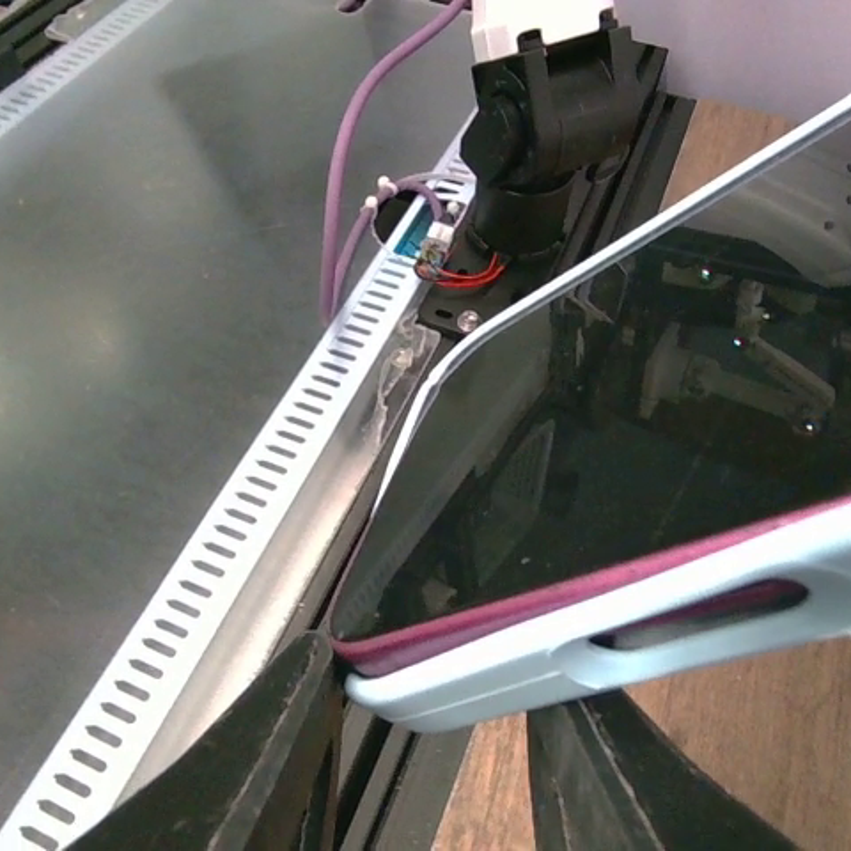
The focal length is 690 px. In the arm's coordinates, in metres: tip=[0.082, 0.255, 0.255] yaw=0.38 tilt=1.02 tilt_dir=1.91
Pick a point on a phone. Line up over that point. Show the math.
Phone: pixel (710, 456)
Going straight down, the gripper lands at: (437, 675)
Gap right in the image ≈ 0.024 m
Gap up in the image ≈ 0.012 m
Image right, in the arm's axes = (cos(yaw), sin(yaw)) = (cos(0.38), sin(0.38)) = (0.929, 0.371)
Image up, in the arm's axes = (-sin(yaw), cos(yaw)) = (-0.371, 0.929)
Move = gap right × image right + gap up × image up = 0.024 × (0.929, 0.371) + 0.012 × (-0.371, 0.929) = (0.018, 0.020) m
New position = tip + move = (0.082, 0.255) + (0.018, 0.020) = (0.100, 0.275) m
Length of the move = √(0.018² + 0.020²) = 0.027 m
Lined up already (within 0.02 m)? 0.027 ≥ 0.02, so no
